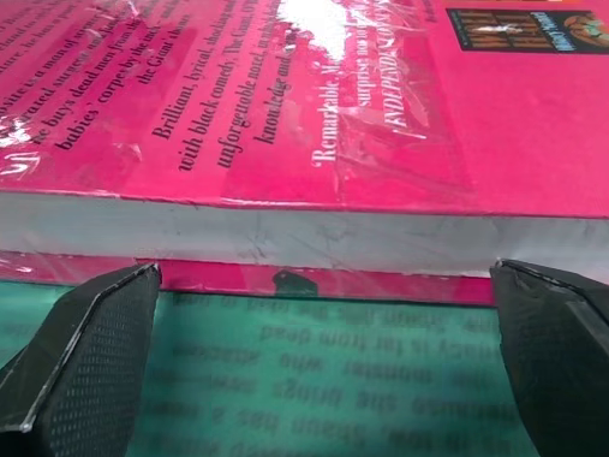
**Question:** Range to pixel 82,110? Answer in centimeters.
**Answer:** ~11.1 cm.

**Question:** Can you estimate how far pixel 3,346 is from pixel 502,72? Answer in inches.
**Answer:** ~5.6 in.

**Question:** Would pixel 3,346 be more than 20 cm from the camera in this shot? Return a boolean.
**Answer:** False

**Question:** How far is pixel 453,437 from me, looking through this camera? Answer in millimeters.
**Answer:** ~92 mm.

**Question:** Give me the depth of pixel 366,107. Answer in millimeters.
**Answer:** ~115 mm.

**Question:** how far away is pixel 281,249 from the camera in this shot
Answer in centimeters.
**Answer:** ~10.1 cm.

